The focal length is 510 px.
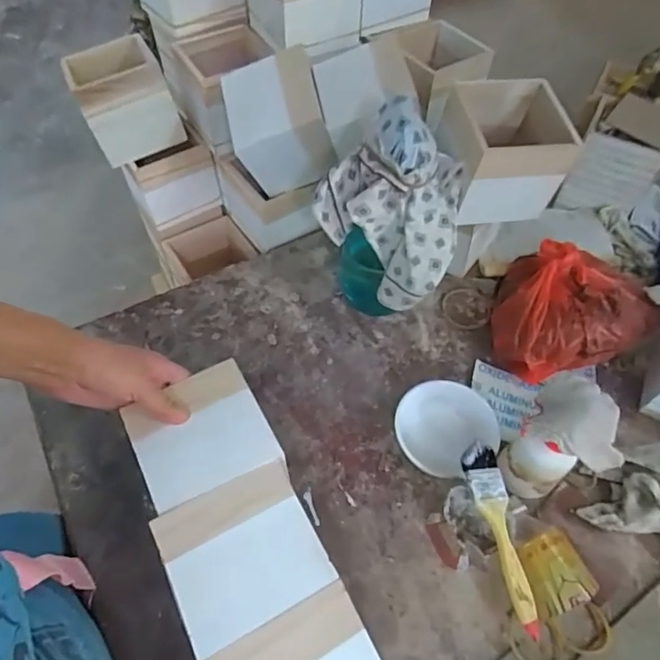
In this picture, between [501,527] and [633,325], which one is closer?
[501,527]

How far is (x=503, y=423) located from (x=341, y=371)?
0.210 m

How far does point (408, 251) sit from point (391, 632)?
1.278 ft

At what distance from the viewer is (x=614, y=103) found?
74.9 centimetres

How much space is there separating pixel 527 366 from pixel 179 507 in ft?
1.393

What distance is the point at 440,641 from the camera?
496 mm

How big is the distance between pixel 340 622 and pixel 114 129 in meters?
0.658

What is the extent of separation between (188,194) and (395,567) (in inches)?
24.40

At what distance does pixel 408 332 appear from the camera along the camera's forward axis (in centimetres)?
69.5

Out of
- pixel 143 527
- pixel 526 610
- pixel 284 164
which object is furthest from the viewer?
pixel 284 164

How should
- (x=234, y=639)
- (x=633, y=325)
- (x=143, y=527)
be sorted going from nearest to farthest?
(x=234, y=639)
(x=143, y=527)
(x=633, y=325)

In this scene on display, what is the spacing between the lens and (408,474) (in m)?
0.586

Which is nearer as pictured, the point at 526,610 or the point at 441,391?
the point at 526,610

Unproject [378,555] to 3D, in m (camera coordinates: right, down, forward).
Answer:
(0.051, 0.237, 0.536)

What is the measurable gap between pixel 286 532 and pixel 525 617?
21.5cm

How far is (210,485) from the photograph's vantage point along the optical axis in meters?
0.465

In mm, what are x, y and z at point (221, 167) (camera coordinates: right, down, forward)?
(-165, -248, 775)

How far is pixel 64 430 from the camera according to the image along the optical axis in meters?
0.601

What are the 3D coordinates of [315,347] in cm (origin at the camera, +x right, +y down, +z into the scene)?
(-2.0, 2.3, 67.9)

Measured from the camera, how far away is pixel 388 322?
703mm

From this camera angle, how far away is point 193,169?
790 millimetres

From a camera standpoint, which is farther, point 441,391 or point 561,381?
point 441,391

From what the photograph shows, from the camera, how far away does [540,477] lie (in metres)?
0.525
